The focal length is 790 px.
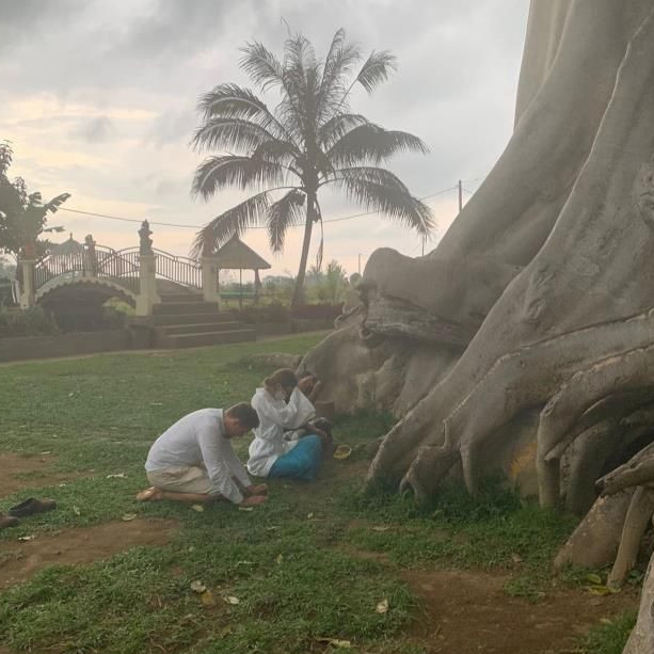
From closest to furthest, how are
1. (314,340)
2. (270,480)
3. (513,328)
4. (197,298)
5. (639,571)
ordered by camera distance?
(639,571) < (513,328) < (270,480) < (314,340) < (197,298)

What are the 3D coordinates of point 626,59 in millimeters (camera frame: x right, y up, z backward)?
(1830, 1635, -4817)

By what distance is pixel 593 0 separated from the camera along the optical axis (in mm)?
5690

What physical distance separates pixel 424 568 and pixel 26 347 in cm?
1523

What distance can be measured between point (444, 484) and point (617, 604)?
1.81 metres

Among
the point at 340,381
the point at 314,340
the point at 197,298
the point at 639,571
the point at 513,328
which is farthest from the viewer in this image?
the point at 197,298

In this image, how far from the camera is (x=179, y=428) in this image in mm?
5883

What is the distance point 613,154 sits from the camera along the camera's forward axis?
4909 mm

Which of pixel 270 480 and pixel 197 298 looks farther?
pixel 197 298

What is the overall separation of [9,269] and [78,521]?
68.6 metres

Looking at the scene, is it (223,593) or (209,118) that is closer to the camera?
(223,593)

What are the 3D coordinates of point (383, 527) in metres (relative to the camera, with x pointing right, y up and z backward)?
(0.37, -1.30, -5.10)

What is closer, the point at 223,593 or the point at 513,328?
the point at 223,593

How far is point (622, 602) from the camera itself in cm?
375

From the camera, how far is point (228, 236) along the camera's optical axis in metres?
23.9

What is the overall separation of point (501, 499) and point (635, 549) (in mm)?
1287

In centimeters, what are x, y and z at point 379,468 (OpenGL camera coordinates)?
(38, -103, -571)

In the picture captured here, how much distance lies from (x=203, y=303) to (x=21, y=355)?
6.98 metres

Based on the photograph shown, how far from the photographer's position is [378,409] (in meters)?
8.55

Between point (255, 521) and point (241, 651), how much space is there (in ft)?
6.30

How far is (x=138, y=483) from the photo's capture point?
251 inches

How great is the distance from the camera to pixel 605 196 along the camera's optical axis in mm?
4954

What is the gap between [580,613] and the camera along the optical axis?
3.68 meters
